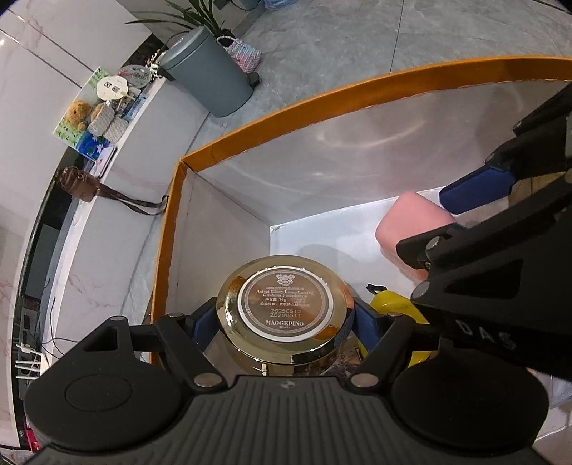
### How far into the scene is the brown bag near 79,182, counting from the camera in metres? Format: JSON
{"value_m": 0.788}

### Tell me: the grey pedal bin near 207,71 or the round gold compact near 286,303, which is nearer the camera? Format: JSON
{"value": "round gold compact"}

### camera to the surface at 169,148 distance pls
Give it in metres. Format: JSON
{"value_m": 1.065}

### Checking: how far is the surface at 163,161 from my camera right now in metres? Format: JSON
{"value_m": 1.059}

